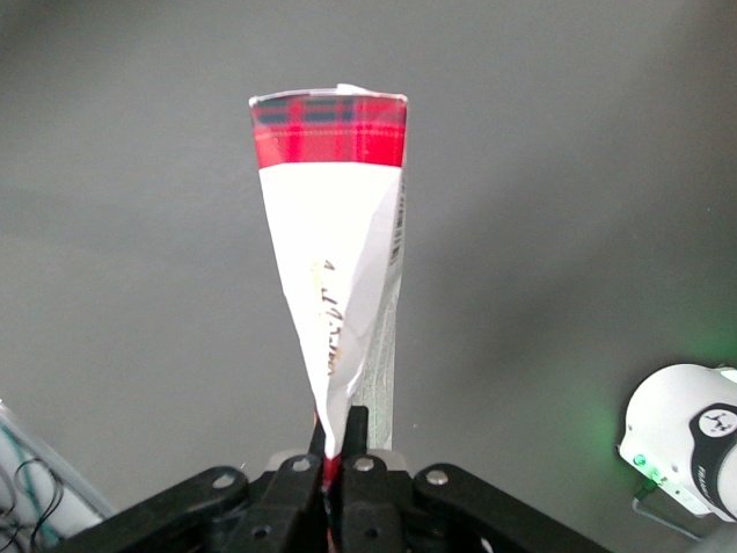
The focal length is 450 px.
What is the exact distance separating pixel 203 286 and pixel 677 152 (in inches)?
24.23

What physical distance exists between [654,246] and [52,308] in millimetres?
775

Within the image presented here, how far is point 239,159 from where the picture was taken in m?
0.546

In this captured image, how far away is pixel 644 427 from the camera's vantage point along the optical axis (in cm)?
56.2

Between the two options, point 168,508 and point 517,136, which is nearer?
point 168,508

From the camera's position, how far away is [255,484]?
0.377 ft

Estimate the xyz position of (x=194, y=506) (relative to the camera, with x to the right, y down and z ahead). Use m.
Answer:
(-0.039, 0.051, 0.099)

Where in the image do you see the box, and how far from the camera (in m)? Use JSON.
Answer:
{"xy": [335, 230], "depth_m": 0.119}

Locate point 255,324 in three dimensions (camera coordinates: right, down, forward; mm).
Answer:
(-146, 61, 581)

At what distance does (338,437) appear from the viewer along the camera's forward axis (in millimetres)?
130

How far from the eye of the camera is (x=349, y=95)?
11.5cm

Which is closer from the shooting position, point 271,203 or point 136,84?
point 271,203

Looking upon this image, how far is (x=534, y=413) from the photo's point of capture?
1.996ft

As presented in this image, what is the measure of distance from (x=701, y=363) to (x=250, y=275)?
0.613 m

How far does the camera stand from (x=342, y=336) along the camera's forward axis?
123 millimetres

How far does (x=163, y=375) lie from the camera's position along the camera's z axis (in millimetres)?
592

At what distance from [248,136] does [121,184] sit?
6.60 inches

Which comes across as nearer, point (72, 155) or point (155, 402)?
point (72, 155)
